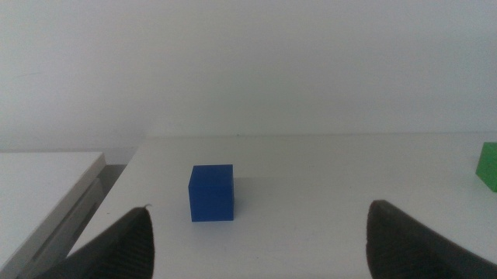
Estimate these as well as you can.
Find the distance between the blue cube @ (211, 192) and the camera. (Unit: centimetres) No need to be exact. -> Somewhere near 41 centimetres.
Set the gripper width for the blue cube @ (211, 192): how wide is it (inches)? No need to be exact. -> 2 inches wide.
